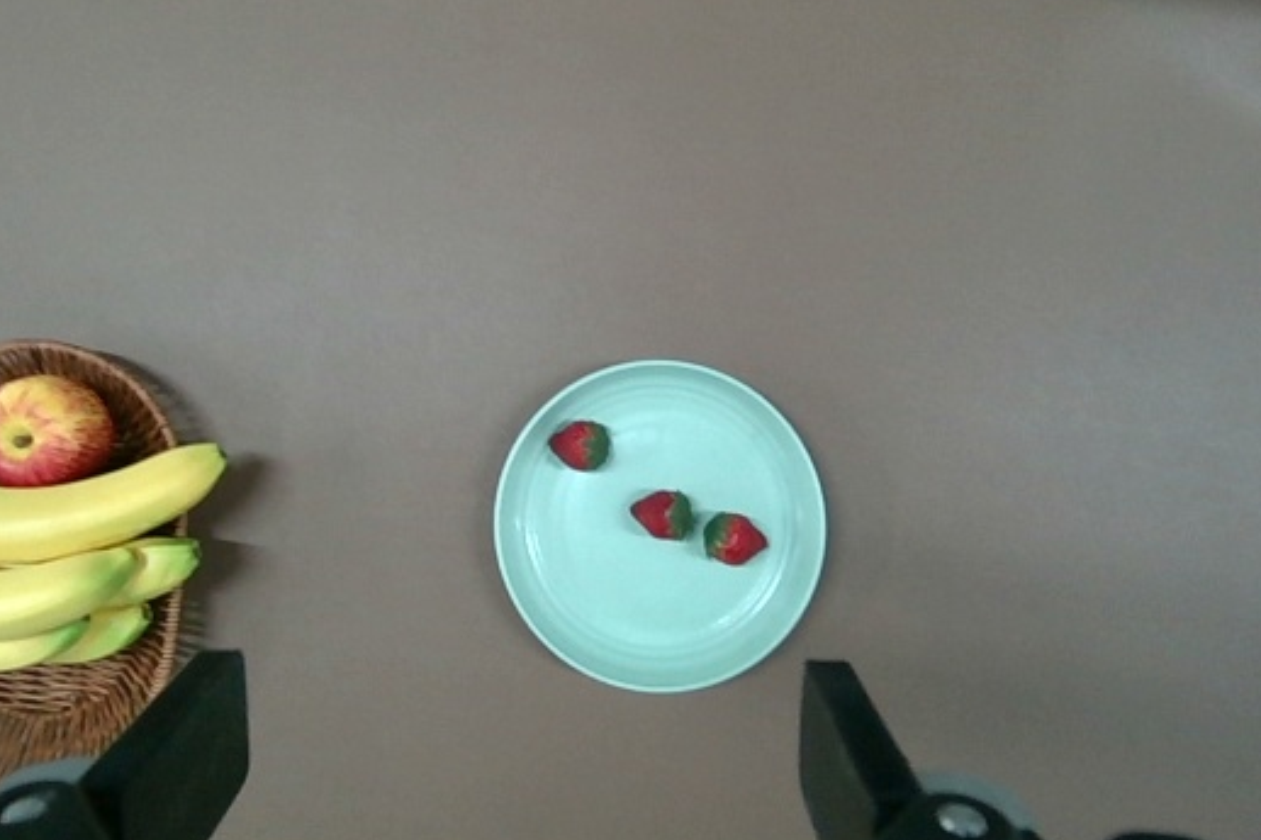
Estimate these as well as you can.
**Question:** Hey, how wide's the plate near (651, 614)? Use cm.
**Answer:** 19.9

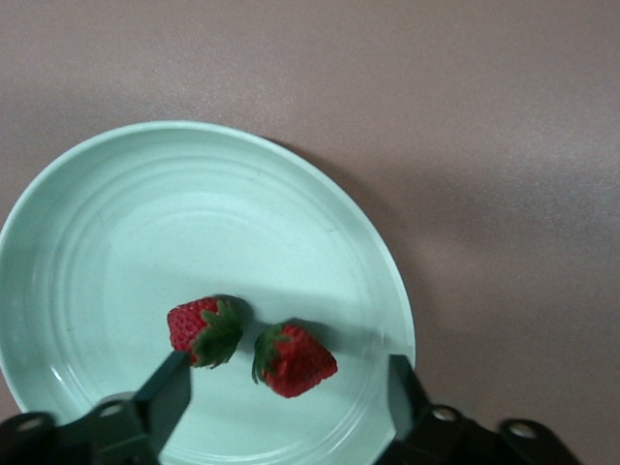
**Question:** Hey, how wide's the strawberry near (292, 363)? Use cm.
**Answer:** 3.3

